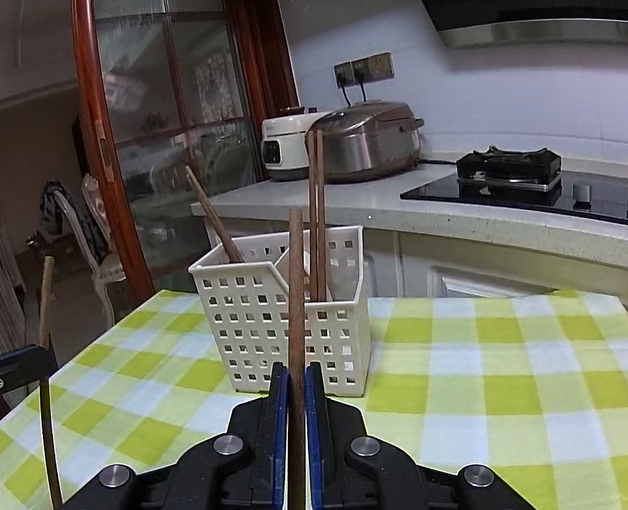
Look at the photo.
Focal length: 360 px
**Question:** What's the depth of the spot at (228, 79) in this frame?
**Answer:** 140.1 cm.

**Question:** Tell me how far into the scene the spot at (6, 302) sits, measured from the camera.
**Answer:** Around 201.8 cm.

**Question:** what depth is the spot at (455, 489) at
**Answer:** Its depth is about 6.5 cm.

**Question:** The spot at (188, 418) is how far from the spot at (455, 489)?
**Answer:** Roughly 33.3 cm in a straight line.

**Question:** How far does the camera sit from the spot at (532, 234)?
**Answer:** Around 45.1 cm.

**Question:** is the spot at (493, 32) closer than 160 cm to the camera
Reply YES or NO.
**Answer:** YES

